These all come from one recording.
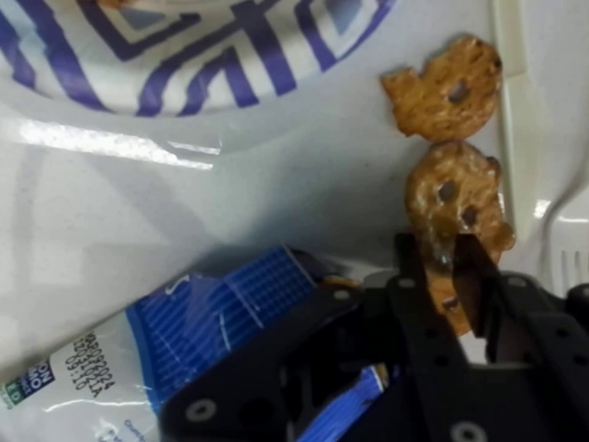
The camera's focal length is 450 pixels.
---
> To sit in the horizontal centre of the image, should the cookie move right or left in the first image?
left
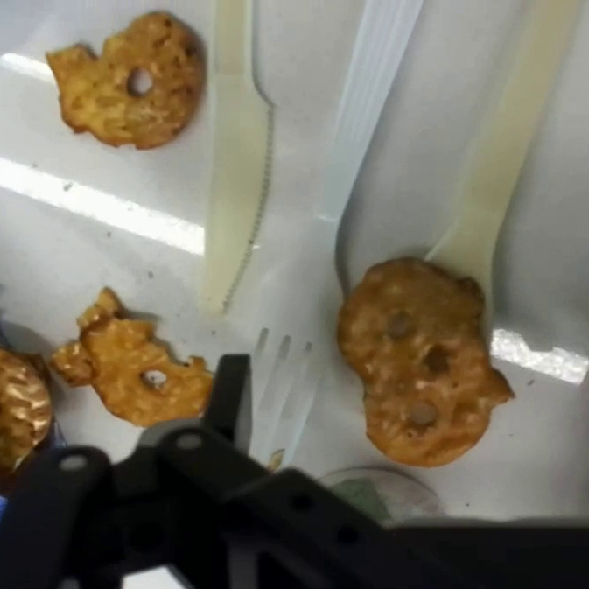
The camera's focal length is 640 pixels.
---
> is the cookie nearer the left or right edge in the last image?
left
